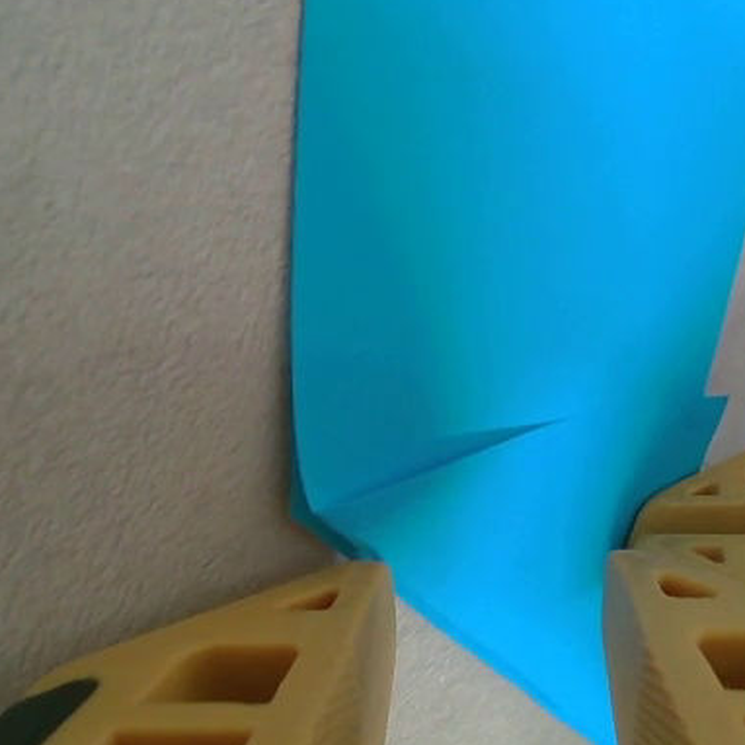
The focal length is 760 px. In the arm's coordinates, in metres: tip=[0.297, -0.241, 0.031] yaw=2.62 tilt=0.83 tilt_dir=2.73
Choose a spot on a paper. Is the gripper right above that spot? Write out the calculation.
Paper: at (533, 199)
Spot straight below the gripper: (412, 536)
Error right in the picture ≈ 0.023 m
Error up in the picture ≈ 0.043 m
Picture right, in the arm's axes = (cos(yaw), sin(yaw)) = (cos(2.62), sin(2.62)) = (-0.867, 0.498)
Picture up, in the arm's axes = (-sin(yaw), cos(yaw)) = (-0.498, -0.867)
Move = error right × picture right + error up × picture up = 0.023 × (-0.867, 0.498) + 0.043 × (-0.498, -0.867) = (-0.041, -0.026) m
Goal = tip + move = (0.297, -0.241) + (-0.041, -0.026) = (0.256, -0.267) m
Distance to move = √((-0.041)² + (-0.026)²) = 0.049 m
Lined up (within 0.02 m)? 0.049 ≥ 0.02, so no
